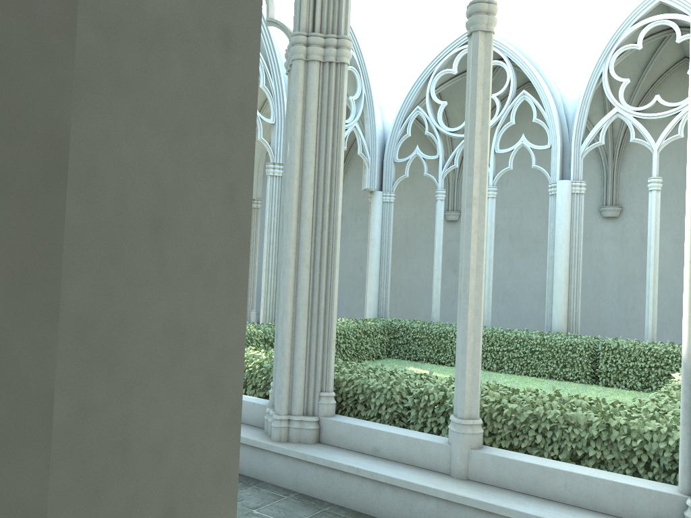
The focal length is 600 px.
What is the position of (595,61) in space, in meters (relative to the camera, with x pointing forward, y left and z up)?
(12.24, -5.12, 4.05)

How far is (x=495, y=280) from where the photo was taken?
1772 centimetres

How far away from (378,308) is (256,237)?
4.82m

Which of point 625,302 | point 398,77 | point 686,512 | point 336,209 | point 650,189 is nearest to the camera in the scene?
point 686,512

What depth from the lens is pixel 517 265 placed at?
1738 centimetres

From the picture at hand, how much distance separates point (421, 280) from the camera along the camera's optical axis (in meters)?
19.2

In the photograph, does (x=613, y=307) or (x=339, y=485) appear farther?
(x=613, y=307)

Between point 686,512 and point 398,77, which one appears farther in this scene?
point 398,77

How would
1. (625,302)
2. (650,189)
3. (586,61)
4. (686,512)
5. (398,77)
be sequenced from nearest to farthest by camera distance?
(686,512), (650,189), (586,61), (625,302), (398,77)

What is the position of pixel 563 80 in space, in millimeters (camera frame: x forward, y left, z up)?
(13319, -4844, 3973)

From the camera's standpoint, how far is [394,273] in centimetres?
1977

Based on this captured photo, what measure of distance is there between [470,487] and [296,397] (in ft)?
5.71

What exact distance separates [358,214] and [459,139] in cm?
447

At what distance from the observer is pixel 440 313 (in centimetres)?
1870

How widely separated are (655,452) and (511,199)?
14.0 metres

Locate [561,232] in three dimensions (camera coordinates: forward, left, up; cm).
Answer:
(1227, -444, 55)

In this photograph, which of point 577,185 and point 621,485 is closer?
point 621,485

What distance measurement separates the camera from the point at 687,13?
11403mm

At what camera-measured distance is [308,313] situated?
17.8ft

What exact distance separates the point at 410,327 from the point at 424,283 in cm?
591

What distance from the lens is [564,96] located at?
1308cm

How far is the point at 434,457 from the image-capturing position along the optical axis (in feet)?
15.4

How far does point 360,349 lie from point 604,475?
353 inches
